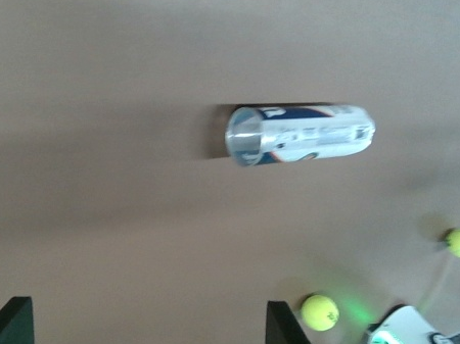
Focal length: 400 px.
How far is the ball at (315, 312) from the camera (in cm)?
78.9
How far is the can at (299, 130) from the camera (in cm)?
52.1
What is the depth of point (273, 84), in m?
0.537
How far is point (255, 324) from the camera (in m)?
0.750
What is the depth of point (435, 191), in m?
0.857
